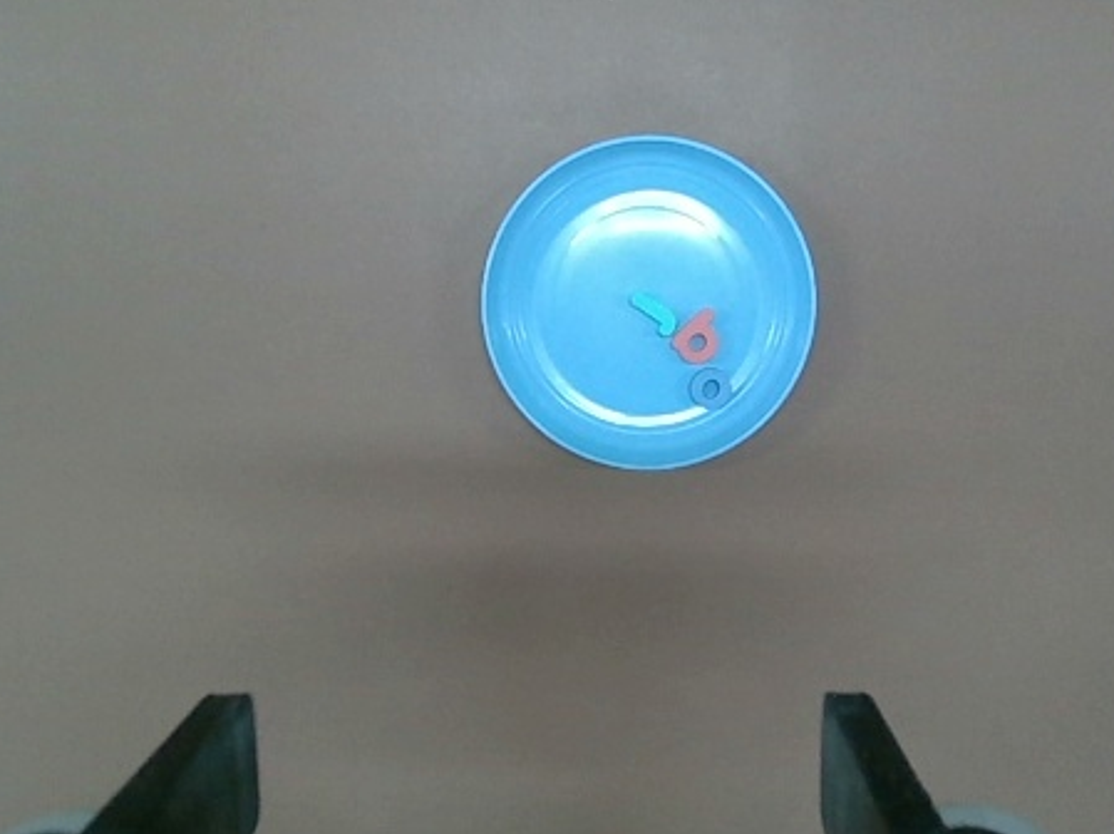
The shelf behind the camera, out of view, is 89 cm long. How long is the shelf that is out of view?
The shelf is 89 cm long.
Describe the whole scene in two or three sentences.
A round blue plate sits on a plain brownish-grey surface, seen from above. Three small flat pieces lie on it: a teal one, a reddish one with a hole, and a blue ring-shaped one. Two dark gripper fingers show at the bottom corners of the view.
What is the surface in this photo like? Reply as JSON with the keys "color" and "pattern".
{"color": "brownish grey", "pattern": "plain"}
Exceeds 10 in in width: the blue plate at (571, 279)? (yes/no)
No
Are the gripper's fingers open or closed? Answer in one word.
Open
